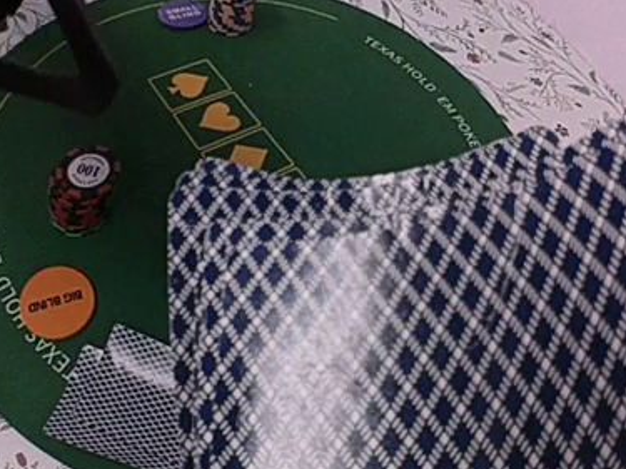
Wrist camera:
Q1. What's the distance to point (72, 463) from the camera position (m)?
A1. 0.276

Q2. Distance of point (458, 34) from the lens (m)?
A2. 0.571

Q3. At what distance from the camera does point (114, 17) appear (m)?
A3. 0.477

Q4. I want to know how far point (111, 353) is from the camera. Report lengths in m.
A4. 0.312

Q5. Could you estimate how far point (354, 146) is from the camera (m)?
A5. 0.442

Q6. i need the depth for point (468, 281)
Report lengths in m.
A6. 0.062

